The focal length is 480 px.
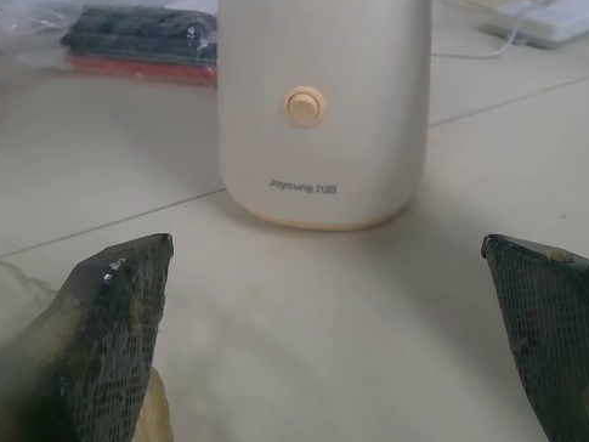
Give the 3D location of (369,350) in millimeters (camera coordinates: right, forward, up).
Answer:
(34, 216, -58)

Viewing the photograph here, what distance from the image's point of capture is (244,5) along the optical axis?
0.23 metres

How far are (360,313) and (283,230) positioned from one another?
0.08 metres

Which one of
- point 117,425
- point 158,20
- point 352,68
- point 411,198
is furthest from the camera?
point 158,20

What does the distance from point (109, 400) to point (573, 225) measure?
291mm

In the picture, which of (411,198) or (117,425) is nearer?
(117,425)

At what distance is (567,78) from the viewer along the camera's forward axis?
1.492 ft

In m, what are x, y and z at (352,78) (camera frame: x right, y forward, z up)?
(0.029, 0.236, 0.071)

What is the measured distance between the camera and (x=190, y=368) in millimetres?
216

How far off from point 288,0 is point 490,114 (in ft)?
0.80

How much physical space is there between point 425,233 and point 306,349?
0.11 metres

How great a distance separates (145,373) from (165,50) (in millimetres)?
427

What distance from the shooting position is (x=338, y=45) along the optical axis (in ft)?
0.75

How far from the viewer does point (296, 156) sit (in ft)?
0.84

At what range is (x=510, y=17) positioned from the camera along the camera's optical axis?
0.53m

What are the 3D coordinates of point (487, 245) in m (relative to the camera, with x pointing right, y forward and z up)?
(0.040, 0.099, -0.005)

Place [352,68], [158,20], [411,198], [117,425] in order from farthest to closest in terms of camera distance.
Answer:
[158,20]
[411,198]
[352,68]
[117,425]

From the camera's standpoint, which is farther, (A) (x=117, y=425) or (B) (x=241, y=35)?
(B) (x=241, y=35)

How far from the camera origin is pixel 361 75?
9.28 inches

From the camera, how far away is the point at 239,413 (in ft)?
0.65

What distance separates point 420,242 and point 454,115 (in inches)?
6.59

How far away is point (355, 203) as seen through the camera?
0.27 metres

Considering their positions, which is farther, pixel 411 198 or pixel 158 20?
pixel 158 20
